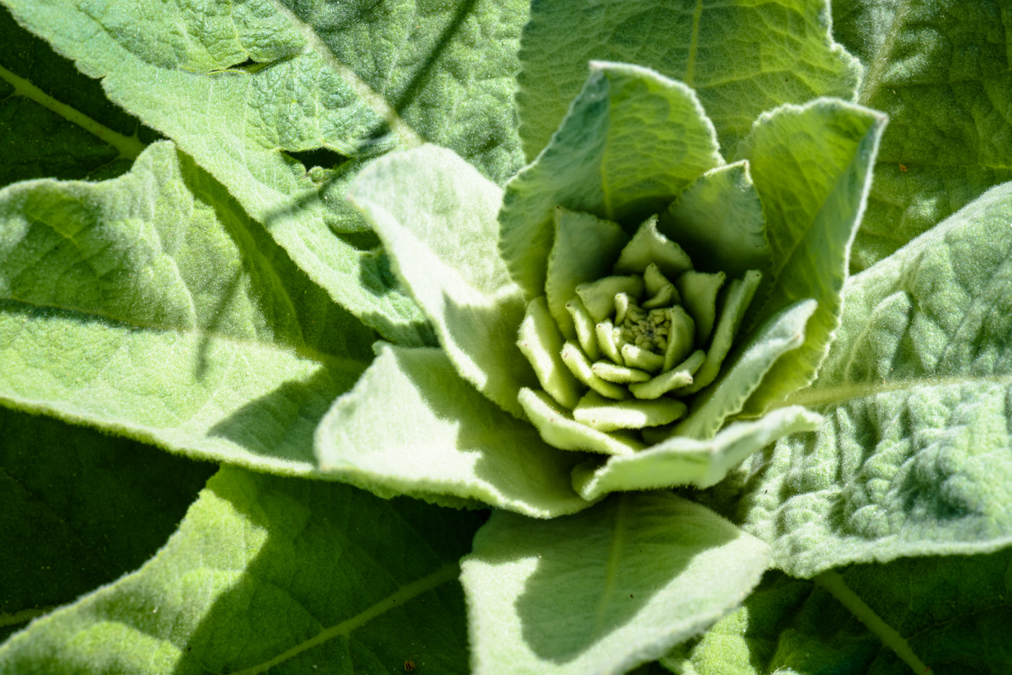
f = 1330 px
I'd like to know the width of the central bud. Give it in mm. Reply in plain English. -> About 71 millimetres across.
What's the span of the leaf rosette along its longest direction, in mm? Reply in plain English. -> Roughly 193 millimetres at its longest.
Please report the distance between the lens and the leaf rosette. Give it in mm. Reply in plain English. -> Its depth is about 412 millimetres.
